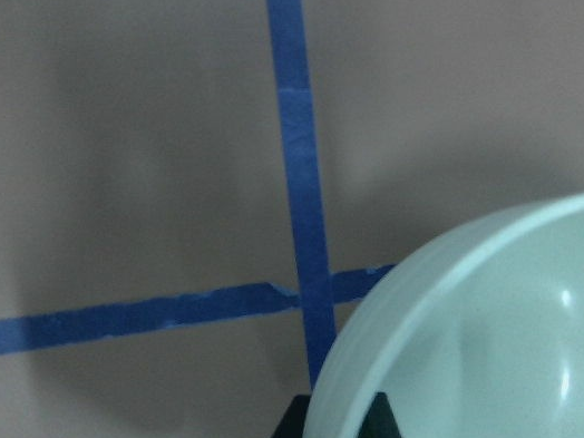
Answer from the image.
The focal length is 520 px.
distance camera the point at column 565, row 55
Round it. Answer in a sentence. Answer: The estimated depth of the point at column 565, row 55 from the camera is 7 inches.
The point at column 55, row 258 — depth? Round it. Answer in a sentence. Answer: The range from the camera to the point at column 55, row 258 is 6 inches.
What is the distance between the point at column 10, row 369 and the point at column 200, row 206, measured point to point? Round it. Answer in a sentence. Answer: The segment joining the point at column 10, row 369 and the point at column 200, row 206 has a length of 3 inches.
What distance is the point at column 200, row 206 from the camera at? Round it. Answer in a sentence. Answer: The distance between the lens and the point at column 200, row 206 is 6 inches.
